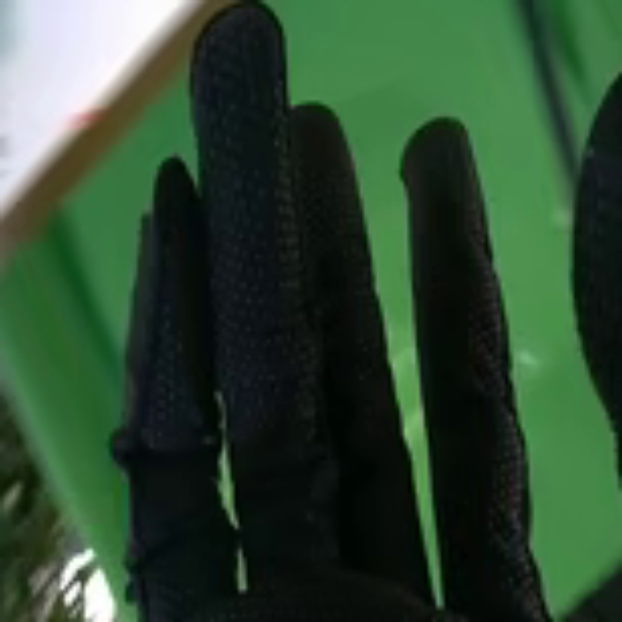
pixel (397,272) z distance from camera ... 127.6 cm
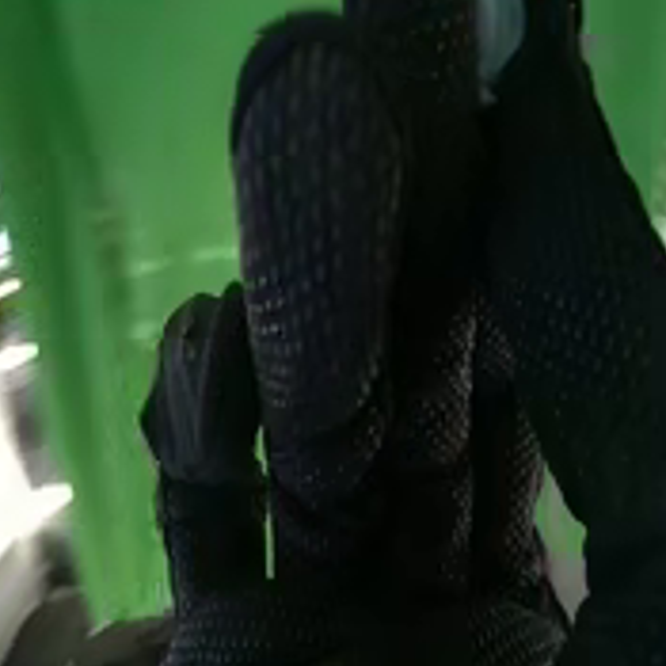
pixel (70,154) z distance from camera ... 114.5 cm
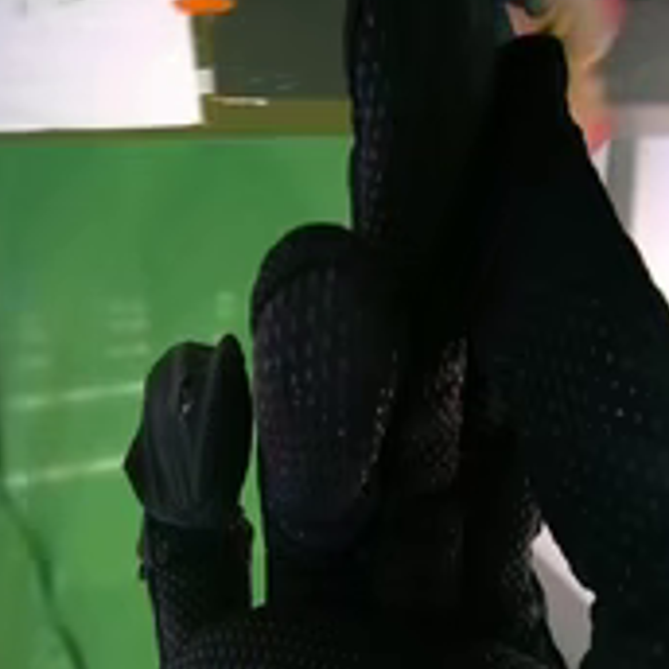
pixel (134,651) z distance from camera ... 129.9 cm
